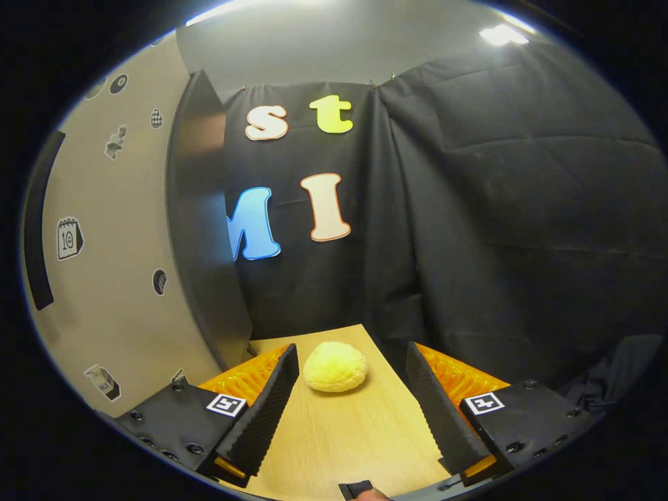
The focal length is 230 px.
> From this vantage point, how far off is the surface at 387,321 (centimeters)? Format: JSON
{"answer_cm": 87.8}
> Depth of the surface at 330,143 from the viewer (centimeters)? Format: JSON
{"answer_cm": 83.2}
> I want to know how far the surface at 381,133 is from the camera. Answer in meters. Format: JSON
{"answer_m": 0.850}
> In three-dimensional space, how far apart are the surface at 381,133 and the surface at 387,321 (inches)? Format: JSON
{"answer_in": 36.7}
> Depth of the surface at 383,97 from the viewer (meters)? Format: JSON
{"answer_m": 0.828}
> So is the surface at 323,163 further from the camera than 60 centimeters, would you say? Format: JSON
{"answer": true}
